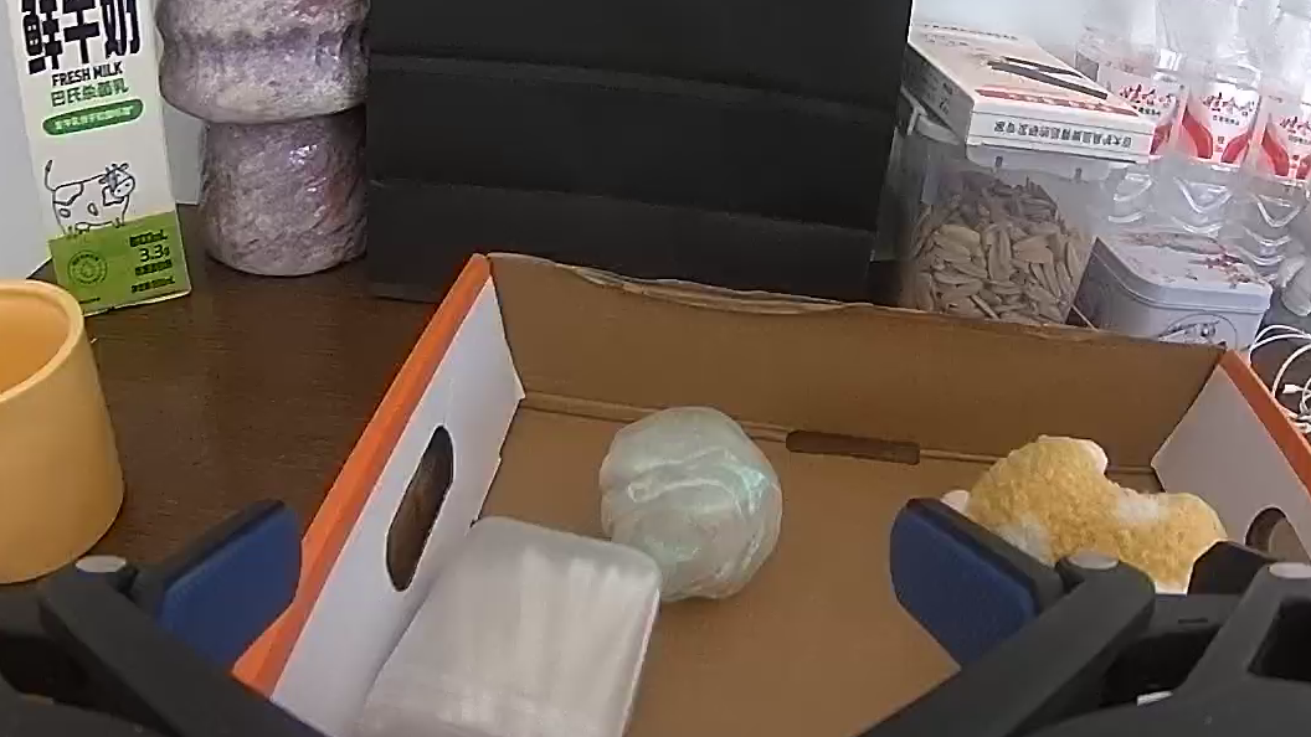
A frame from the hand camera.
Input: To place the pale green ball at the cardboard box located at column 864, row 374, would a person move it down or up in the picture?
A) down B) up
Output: B)
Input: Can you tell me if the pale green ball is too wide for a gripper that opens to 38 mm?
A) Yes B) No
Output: A)
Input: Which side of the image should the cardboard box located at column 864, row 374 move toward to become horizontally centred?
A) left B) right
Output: A)
